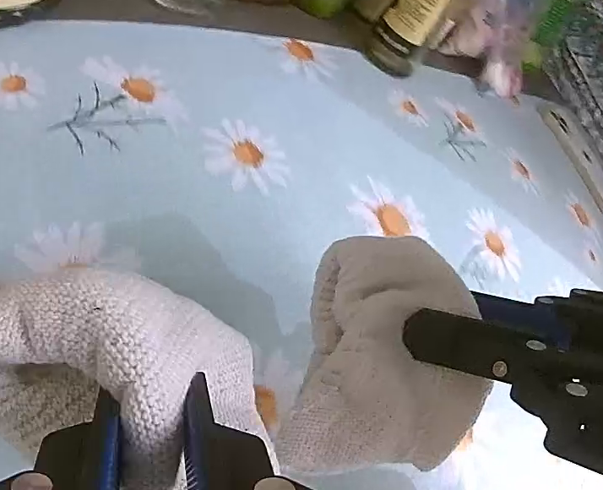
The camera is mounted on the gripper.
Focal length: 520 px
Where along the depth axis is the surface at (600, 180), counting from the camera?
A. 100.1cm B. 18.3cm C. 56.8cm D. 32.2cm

C

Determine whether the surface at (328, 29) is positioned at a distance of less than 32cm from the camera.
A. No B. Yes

A

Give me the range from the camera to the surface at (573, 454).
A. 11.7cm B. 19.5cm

A

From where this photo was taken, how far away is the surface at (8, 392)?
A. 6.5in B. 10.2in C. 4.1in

C

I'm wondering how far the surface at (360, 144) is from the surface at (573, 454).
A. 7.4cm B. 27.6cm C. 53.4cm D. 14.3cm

B

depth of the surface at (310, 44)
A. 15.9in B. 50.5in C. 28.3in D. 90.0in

A

